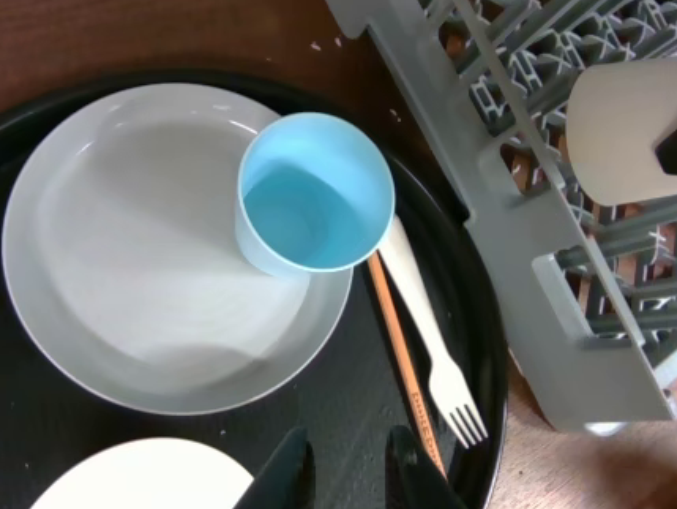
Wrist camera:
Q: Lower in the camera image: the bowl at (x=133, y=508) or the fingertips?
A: The bowl at (x=133, y=508)
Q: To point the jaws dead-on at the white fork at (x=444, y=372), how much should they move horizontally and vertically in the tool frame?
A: Right 5.8 centimetres / down 13.3 centimetres
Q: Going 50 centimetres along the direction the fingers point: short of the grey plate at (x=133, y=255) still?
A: No
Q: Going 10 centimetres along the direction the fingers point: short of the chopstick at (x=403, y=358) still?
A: Yes
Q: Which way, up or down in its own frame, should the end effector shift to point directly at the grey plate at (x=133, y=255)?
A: Down
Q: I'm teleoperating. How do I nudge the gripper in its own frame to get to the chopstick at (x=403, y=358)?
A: Right 3.1 centimetres / down 12.3 centimetres / forward 20.1 centimetres
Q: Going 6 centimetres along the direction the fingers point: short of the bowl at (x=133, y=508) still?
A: Yes
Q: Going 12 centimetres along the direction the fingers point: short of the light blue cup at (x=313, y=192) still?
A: Yes
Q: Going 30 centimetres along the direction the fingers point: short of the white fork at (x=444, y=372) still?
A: No
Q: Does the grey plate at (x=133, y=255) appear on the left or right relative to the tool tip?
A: left
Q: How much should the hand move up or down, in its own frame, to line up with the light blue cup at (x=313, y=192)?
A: Down 2.2 centimetres
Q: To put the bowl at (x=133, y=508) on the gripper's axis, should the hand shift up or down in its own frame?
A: Down
